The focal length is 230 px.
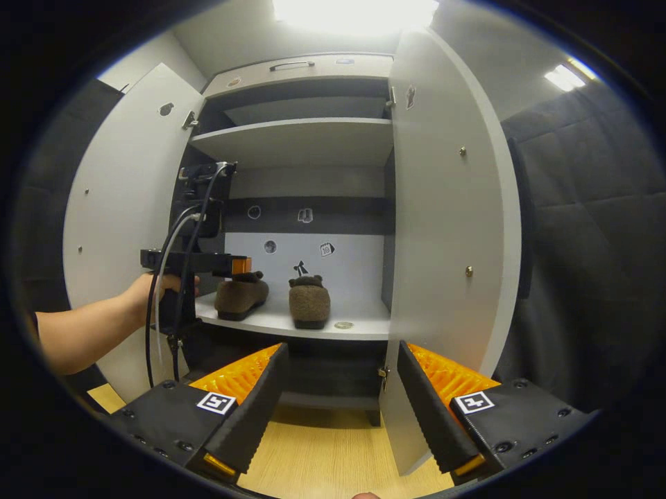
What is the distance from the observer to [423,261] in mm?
225

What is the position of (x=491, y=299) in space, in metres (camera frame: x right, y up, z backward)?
(0.092, -0.032, -0.101)

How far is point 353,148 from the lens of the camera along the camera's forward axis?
525 mm

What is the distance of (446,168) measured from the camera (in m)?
0.16

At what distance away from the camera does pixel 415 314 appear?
231 millimetres

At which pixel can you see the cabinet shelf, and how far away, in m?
[288,325], 0.394 m

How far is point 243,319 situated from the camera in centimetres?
40.9

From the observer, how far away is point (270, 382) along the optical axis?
0.10m

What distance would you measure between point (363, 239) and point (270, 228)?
296mm

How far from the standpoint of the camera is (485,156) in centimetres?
10.5

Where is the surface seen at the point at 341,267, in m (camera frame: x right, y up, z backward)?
(0.026, -0.061, -0.667)

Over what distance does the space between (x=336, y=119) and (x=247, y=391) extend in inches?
19.56

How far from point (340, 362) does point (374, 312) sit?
0.598ft

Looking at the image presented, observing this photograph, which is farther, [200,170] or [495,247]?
[200,170]

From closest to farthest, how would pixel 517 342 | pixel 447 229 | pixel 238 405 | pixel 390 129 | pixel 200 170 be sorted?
pixel 238 405 < pixel 447 229 < pixel 200 170 < pixel 390 129 < pixel 517 342

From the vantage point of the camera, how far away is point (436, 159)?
0.602ft

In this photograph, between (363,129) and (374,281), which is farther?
(374,281)

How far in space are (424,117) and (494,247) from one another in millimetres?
201
